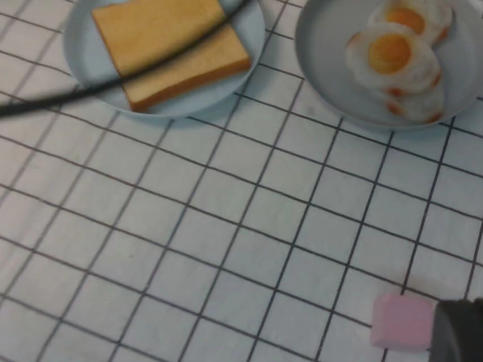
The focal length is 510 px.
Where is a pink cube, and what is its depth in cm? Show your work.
Location: (401, 330)
Edges: (399, 350), (405, 296)
Size in pixels = √((405 - 399)² + (350 - 296)²) = 54 px
Physical size ≈ 4.0 cm
Distance = focal length · physical size / size in pixels = 510 · 4.0 / 54 = 37.8 cm
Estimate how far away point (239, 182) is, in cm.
44.8
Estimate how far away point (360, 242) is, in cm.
43.1
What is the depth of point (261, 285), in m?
0.41
